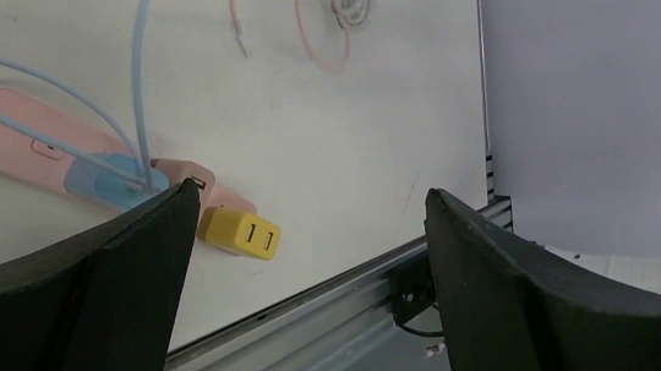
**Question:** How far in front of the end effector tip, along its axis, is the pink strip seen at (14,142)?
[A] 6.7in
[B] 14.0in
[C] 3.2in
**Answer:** C

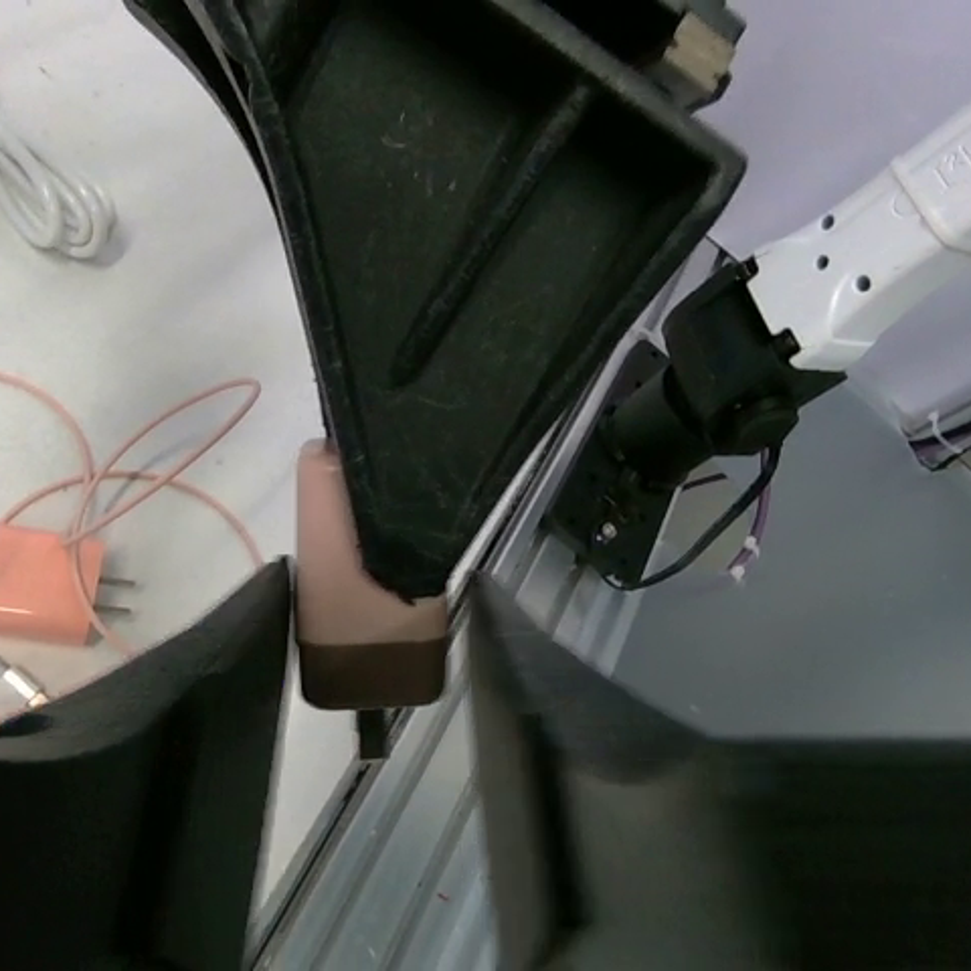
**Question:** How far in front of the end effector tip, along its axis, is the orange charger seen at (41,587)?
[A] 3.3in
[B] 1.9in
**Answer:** A

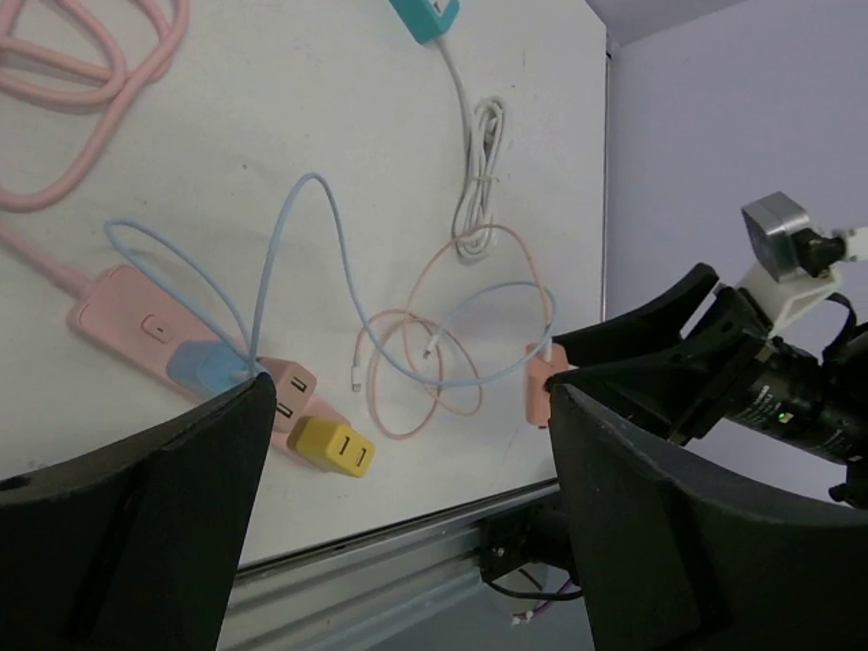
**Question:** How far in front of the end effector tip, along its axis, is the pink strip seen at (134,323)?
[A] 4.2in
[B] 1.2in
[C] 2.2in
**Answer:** A

